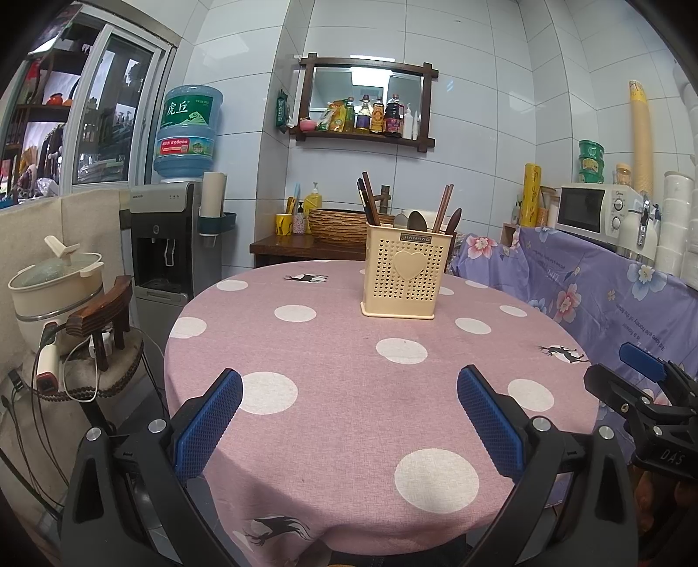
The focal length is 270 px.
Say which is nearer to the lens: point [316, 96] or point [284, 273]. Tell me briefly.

Point [284, 273] is the nearer one.

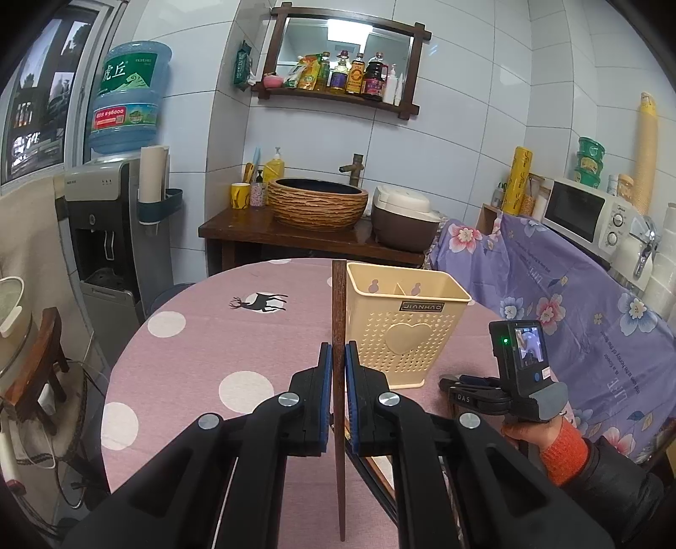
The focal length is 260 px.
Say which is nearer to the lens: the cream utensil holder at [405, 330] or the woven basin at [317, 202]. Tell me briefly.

The cream utensil holder is the nearer one.

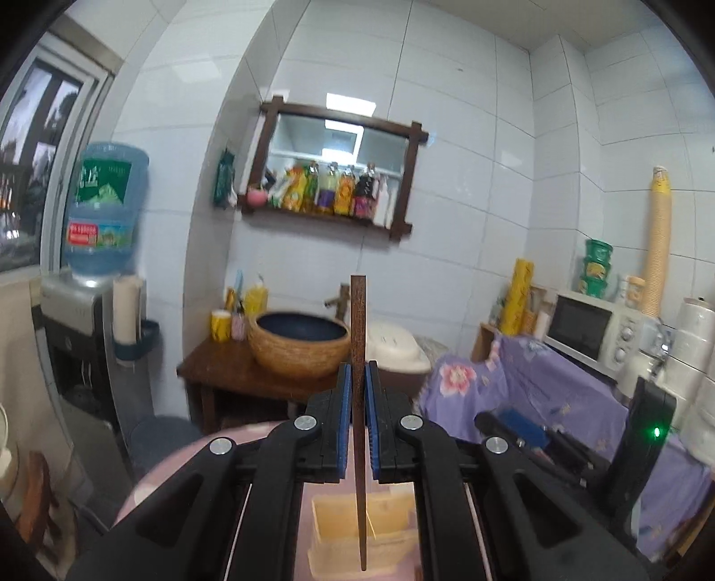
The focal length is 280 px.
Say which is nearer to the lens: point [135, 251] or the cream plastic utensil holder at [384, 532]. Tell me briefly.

The cream plastic utensil holder at [384, 532] is the nearer one.

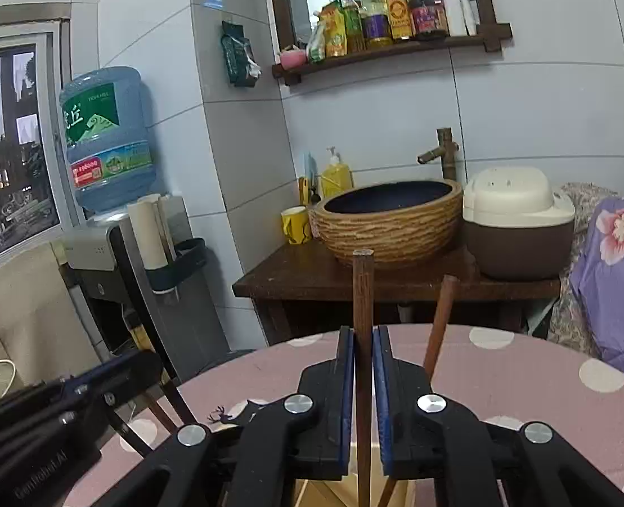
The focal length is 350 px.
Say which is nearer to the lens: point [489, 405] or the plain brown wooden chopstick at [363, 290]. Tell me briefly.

The plain brown wooden chopstick at [363, 290] is the nearer one.

